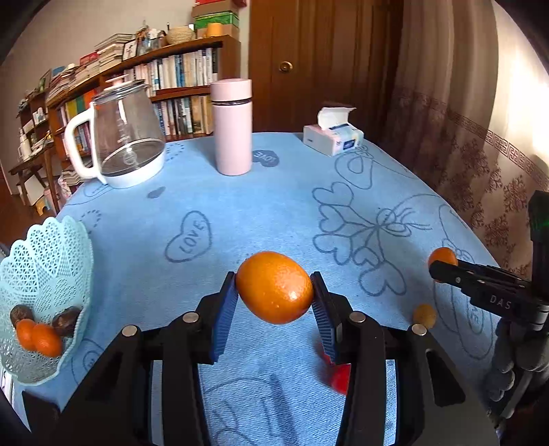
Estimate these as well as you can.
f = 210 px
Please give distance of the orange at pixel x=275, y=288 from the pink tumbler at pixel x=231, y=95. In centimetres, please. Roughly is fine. Roughly 28 centimetres in a straight line.
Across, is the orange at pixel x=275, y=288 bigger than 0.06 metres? No.
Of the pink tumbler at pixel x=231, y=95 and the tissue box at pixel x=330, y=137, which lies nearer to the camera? The pink tumbler, I think.
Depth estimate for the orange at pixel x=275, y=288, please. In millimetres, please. The camera is 99 millimetres from the orange at pixel x=275, y=288.
